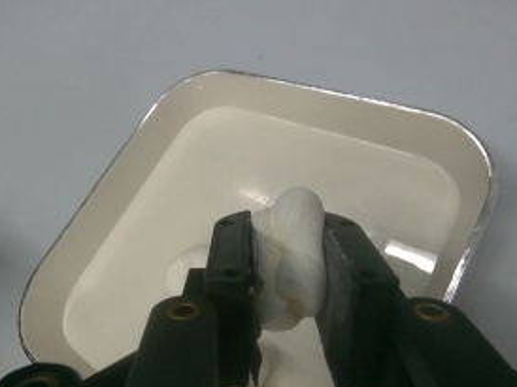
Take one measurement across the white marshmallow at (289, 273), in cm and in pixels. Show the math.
Actual size: about 3.3 cm
Endpoints: (287, 191), (291, 327)
Apparent size = sqrt((291 - 287)^2 + (327 - 191)^2) = 136 px
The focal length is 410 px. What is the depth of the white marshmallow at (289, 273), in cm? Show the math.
Distance from the camera = focal length * actual size / apparent size = 410 * 3.3 / 136 = 9.9 cm
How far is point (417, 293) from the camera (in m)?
0.14
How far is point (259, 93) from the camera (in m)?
0.19
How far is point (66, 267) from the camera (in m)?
0.19
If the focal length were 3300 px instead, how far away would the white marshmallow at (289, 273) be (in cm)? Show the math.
Distance from the camera = focal length * actual size / apparent size = 3300 * 3.3 / 136 = 80.1 cm
